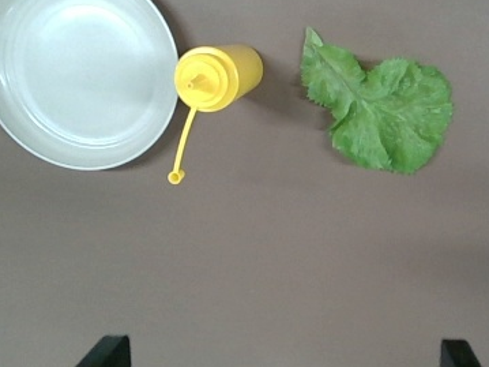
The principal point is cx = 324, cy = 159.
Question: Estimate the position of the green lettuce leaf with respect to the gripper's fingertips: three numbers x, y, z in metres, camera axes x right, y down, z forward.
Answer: (0.074, -0.109, 0.349)

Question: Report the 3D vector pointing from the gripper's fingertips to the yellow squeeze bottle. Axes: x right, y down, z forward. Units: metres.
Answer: (-0.067, -0.118, 0.208)

